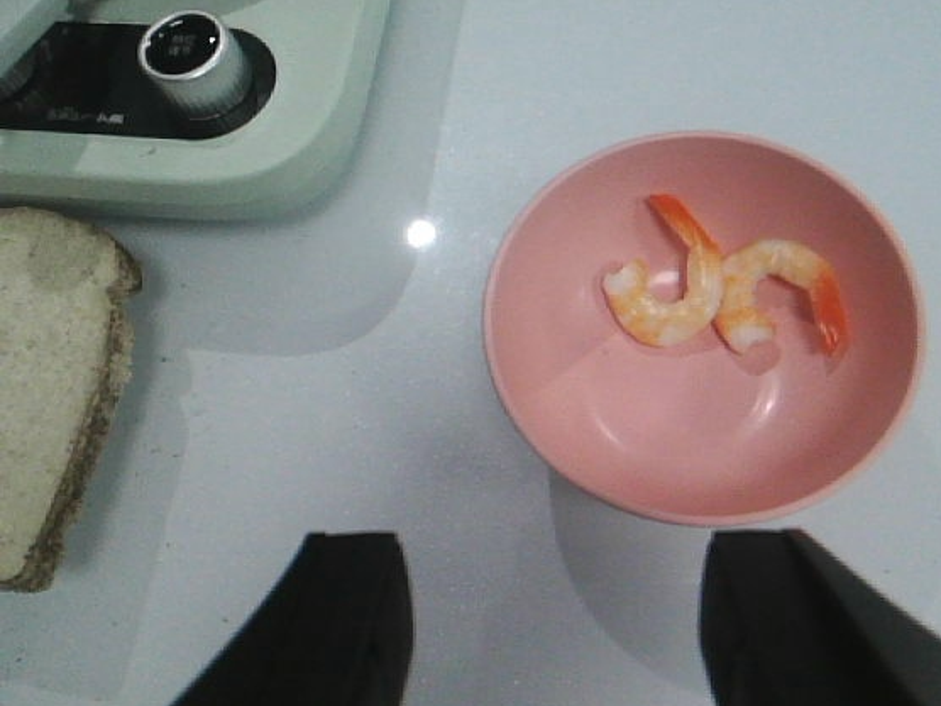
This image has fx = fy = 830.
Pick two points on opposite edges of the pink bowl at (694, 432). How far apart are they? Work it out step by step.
Actual size ≈ 13.5 cm
Opposite edges: (484, 329), (923, 329)
Apparent size = 923 - 484 = 439 px
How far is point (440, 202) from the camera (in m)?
0.350
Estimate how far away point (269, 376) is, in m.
0.328
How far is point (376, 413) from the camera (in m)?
0.319
